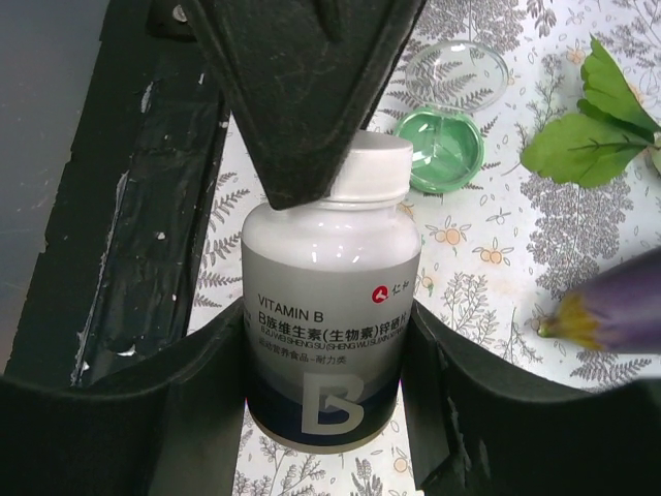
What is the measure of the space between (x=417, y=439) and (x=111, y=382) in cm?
8.2

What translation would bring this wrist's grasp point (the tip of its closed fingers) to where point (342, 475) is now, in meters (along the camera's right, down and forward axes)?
(0.009, 0.136, 0.131)

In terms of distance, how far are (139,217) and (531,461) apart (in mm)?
337

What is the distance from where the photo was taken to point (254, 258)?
0.103m

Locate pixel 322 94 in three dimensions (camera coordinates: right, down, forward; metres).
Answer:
(-0.001, -0.029, 0.074)

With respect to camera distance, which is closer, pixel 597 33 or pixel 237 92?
pixel 237 92

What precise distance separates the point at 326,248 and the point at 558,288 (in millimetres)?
279

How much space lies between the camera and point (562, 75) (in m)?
0.356

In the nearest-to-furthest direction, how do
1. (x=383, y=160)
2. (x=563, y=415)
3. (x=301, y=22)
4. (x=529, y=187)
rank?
(x=563, y=415), (x=301, y=22), (x=383, y=160), (x=529, y=187)

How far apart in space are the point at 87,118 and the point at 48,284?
0.486 feet

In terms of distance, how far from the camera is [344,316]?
0.098 meters

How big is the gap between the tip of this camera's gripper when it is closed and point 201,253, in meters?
0.202

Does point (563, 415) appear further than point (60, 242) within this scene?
No

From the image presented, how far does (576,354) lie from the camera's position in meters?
0.297

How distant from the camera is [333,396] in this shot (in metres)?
0.107

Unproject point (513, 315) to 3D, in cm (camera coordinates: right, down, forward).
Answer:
(13.8, 4.8, 30.5)

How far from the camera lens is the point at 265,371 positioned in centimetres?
11.1

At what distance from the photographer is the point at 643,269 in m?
0.262

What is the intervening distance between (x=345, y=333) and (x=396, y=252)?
0.077ft

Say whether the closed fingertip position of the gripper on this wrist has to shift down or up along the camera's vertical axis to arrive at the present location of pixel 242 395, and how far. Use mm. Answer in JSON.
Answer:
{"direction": "down", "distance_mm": 23}

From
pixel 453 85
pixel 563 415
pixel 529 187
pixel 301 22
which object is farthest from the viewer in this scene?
pixel 453 85

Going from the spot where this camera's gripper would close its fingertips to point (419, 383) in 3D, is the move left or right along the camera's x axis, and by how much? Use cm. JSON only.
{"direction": "right", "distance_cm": 2.6}

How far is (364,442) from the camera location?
0.388 ft

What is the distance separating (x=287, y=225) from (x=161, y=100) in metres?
0.321

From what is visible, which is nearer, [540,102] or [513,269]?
[513,269]

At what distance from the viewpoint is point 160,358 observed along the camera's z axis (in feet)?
0.291

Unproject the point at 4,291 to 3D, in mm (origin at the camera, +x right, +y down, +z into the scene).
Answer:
(-258, 31, 317)
